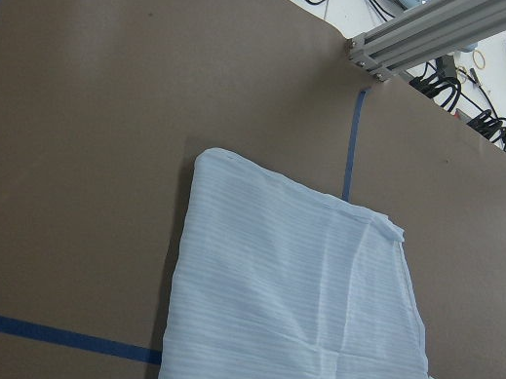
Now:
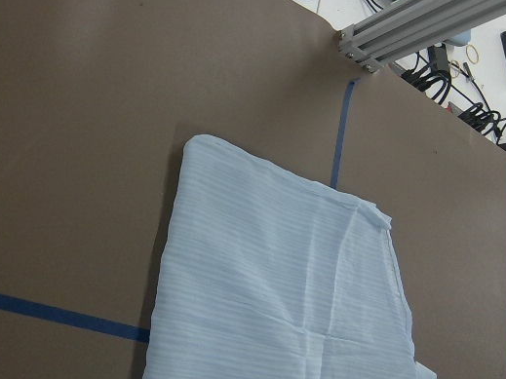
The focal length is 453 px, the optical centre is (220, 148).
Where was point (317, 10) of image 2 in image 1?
[324, 16]
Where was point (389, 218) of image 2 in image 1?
[401, 230]
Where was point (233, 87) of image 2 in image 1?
[244, 98]
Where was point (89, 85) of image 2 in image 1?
[98, 98]
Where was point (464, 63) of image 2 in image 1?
[471, 69]
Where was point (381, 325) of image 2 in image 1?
[395, 341]
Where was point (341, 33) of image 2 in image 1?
[352, 41]
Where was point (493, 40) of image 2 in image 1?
[500, 45]
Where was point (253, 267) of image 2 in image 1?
[265, 284]
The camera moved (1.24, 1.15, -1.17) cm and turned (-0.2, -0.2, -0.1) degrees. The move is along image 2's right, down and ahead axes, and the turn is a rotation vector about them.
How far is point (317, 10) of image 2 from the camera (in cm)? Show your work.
Same point in image 1: (324, 16)
Lens distortion: small
With the camera's turn undone = (324, 16) rotated by (0.2, 0.2, 0.1) degrees = (326, 14)
Shift in x = 326 − 317 = 9 px, too small to triangulate
Depth ≈ 73.8 cm
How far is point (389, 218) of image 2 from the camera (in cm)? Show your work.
Same point in image 1: (401, 230)
Lens distortion: small
With the camera's turn undone = (401, 230) rotated by (0.2, 0.2, 0.1) degrees = (403, 229)
Shift in x = 403 − 389 = 14 px
Pixels from centre = 403 − 220 = 183 px
Depth = (focal length × move right − pixels from centre × move ahead) / shift = (453 × 1.24 − 183 × (-1.17)) / 14 = (561.72 − (-214.11)) / 14 = 775.83 / 14 = 55.4 cm
